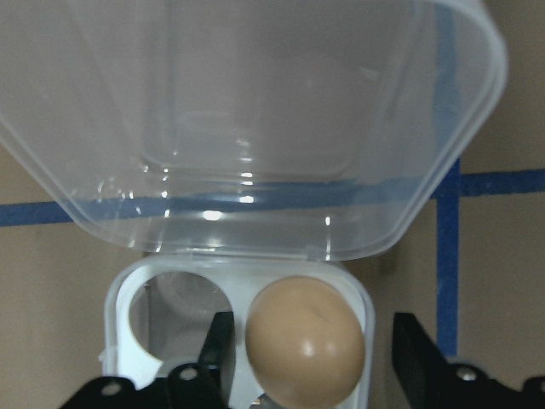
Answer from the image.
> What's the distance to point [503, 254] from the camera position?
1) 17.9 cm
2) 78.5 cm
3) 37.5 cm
1) 17.9 cm
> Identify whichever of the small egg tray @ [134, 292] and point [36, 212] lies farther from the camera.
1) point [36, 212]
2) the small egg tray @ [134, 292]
1) point [36, 212]
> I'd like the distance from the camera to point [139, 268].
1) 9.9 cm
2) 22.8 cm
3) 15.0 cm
3) 15.0 cm
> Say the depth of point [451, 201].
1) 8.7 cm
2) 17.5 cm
2) 17.5 cm
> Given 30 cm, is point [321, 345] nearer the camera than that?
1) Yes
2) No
1) Yes
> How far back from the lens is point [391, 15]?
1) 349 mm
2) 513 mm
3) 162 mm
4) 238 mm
3) 162 mm
